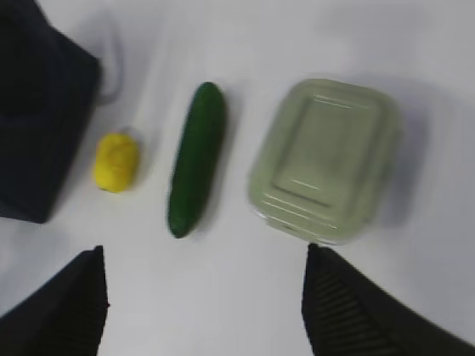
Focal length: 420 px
Would you say the cucumber is less than 19 centimetres from the gripper's fingertips? True or false?
Answer: false
